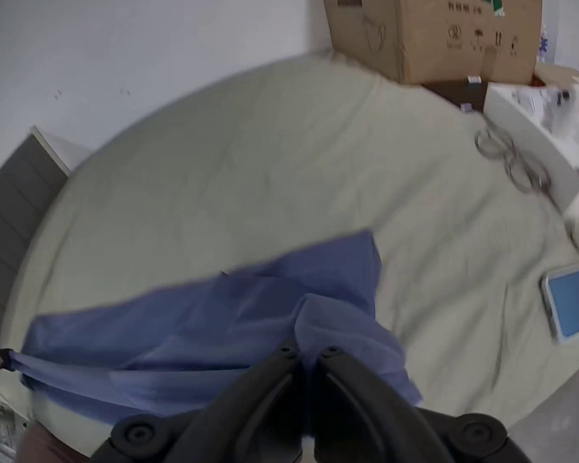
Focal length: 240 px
depth from camera for the spot at 325,115
Answer: about 0.418 m
Please identify which of the spot at 406,121 and the spot at 142,90 is nearest the camera.
Answer: the spot at 406,121
ok so the spot at 252,384 and the spot at 101,284, which one is further away from the camera in this shot
Answer: the spot at 101,284
Measure how far the spot at 325,170 and the spot at 406,121 are from each other.
Answer: about 0.188 m
Estimate depth: the spot at 439,404.
Answer: about 0.128 m
For this image, determine the depth of the spot at 325,170.
Answer: about 0.320 m
Give the 3D distance separating the spot at 101,284 and the spot at 142,90.
Answer: about 0.954 m
I'm wondering how far the spot at 325,115 is from the spot at 252,384.
Answer: about 0.449 m
